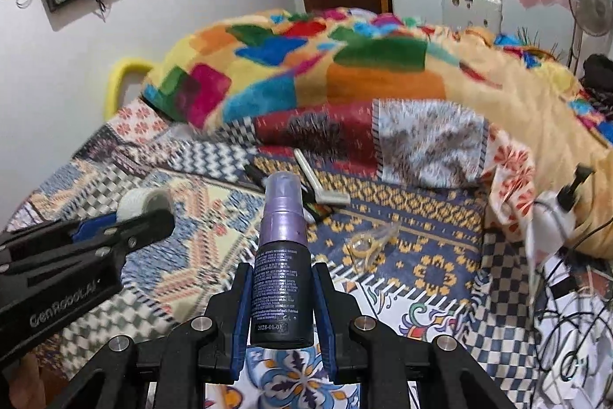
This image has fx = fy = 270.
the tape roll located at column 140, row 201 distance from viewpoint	15cm
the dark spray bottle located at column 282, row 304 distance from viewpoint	10cm
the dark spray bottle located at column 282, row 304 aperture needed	2cm
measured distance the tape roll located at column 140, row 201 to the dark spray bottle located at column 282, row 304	11cm
